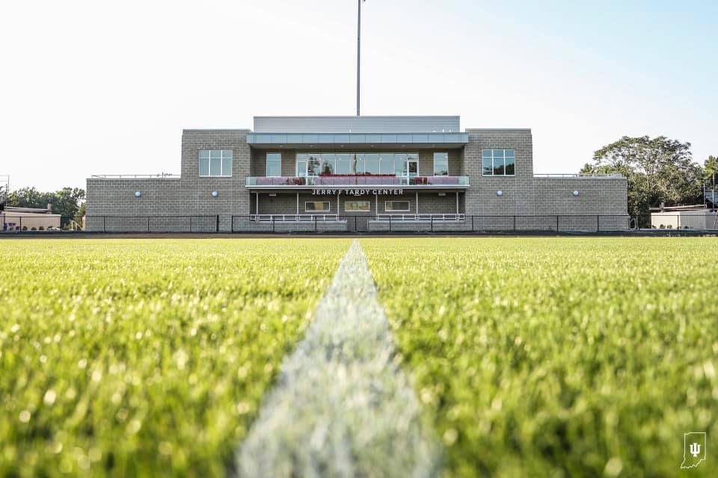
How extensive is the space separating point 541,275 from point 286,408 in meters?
2.90

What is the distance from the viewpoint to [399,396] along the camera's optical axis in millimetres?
866

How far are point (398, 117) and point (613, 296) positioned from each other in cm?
3634

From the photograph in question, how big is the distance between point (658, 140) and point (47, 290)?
245 feet

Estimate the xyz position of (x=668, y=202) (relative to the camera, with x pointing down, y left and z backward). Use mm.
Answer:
(-4698, -40050, -63500)

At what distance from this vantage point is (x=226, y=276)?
3232 millimetres

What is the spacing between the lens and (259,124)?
37.3m

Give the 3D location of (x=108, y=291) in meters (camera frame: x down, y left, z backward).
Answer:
(0.27, 1.28, -2.50)

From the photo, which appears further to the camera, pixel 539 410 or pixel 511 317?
pixel 511 317

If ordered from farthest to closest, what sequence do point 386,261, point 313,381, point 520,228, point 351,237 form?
point 520,228 → point 351,237 → point 386,261 → point 313,381

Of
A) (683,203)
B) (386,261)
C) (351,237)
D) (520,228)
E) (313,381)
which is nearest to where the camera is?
(313,381)

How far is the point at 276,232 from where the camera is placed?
91.0 feet

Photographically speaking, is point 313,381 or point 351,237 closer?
point 313,381

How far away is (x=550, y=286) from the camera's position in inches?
105

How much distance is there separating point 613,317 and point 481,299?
572 millimetres

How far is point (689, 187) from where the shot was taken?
62938mm

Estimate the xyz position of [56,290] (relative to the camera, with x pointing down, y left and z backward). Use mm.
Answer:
(266, 1550, -2512)

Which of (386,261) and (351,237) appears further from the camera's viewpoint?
(351,237)

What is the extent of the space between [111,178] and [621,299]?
38037 millimetres

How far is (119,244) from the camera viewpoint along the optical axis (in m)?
11.6

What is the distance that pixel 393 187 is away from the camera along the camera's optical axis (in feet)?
114

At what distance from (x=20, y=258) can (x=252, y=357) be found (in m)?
5.75

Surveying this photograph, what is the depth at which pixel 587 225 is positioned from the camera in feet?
114
